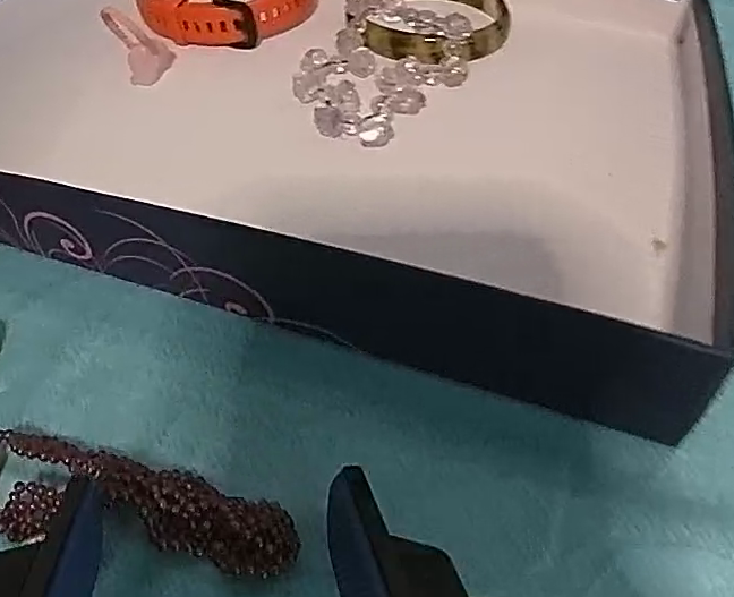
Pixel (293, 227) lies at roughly 179 millimetres from the camera.
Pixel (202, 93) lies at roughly 224 millimetres from the camera.
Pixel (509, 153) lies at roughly 197 millimetres from the camera.
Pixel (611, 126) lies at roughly 206 millimetres from the camera.
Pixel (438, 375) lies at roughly 147 millimetres from the camera.
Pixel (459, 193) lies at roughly 186 millimetres from the camera.
